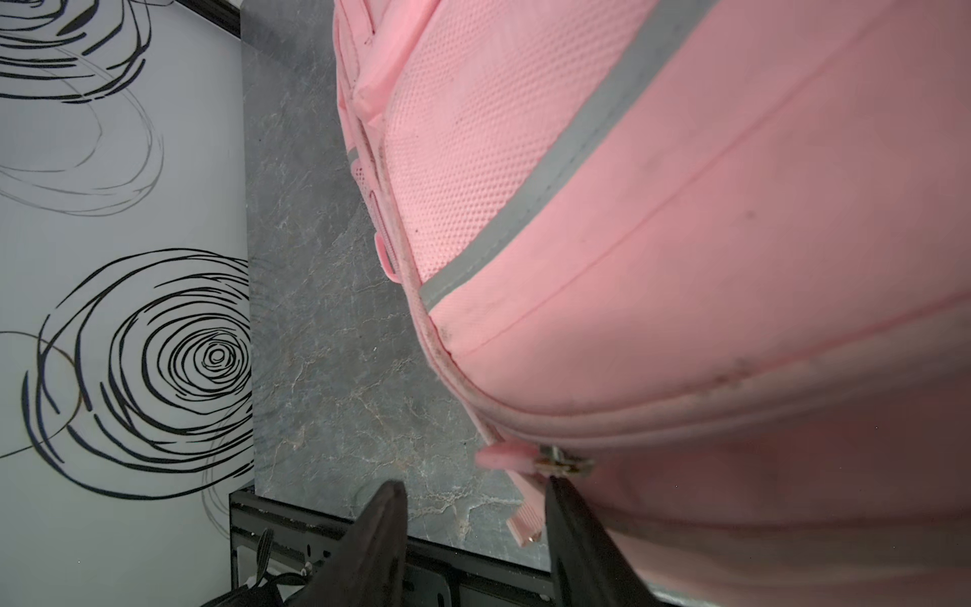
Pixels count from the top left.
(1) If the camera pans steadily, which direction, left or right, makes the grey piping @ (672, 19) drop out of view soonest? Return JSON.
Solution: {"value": "left"}
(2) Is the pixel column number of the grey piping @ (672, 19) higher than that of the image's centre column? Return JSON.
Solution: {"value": "yes"}
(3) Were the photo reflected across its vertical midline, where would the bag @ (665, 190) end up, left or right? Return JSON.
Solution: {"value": "left"}
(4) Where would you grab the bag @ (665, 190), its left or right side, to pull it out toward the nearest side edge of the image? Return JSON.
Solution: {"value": "right"}
